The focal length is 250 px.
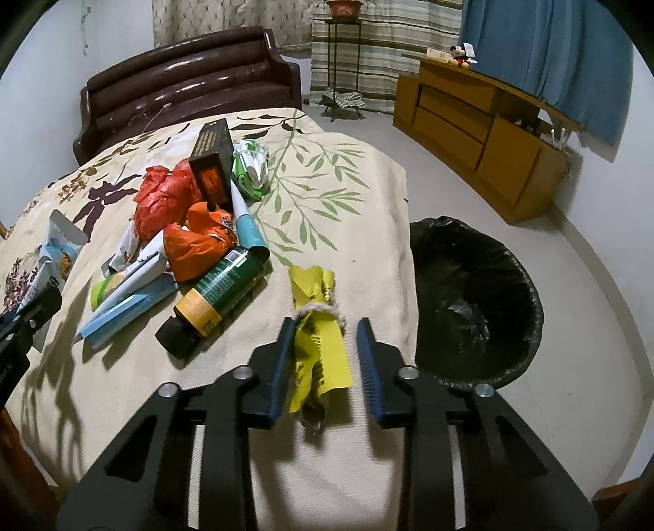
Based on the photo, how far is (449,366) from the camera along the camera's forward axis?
30.2cm

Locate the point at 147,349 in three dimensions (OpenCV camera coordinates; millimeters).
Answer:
(-102, 49, 111)

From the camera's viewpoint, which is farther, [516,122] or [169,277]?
[516,122]

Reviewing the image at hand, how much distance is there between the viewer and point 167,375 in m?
0.103

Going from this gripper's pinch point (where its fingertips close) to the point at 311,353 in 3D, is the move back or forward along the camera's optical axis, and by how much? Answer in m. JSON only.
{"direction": "back", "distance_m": 0.030}

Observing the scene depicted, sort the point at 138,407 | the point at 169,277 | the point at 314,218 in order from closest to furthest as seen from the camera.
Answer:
the point at 138,407, the point at 169,277, the point at 314,218

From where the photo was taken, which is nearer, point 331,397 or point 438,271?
point 331,397

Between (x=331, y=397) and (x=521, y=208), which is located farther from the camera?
(x=521, y=208)

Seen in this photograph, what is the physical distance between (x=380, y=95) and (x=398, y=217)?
2329 mm

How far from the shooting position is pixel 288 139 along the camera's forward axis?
27.5 centimetres

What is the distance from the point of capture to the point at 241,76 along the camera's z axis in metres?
1.661

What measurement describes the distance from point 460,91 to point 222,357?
159.6 centimetres

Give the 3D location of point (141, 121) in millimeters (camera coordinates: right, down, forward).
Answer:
(-1442, -1106, 1318)

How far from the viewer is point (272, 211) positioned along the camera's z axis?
0.182 meters

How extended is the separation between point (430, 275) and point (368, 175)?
21.6cm

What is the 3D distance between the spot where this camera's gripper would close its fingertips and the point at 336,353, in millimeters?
31

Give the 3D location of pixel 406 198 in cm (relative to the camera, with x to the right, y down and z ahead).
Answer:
(8.4, -6.9, 25.2)

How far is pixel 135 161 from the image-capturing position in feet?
0.854

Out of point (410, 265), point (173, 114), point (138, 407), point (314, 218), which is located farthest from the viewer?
point (173, 114)

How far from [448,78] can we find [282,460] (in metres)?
1.700

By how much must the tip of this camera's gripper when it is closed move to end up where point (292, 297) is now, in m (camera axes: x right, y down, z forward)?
(-0.020, -0.018, 0.006)

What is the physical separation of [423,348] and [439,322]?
2.23 inches

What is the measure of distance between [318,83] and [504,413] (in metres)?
2.657

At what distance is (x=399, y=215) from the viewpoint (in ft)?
0.725

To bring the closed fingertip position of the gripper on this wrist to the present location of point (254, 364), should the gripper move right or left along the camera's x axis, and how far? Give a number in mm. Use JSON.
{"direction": "left", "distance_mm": 27}

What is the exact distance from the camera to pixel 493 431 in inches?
1.74

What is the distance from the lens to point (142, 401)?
0.299 feet
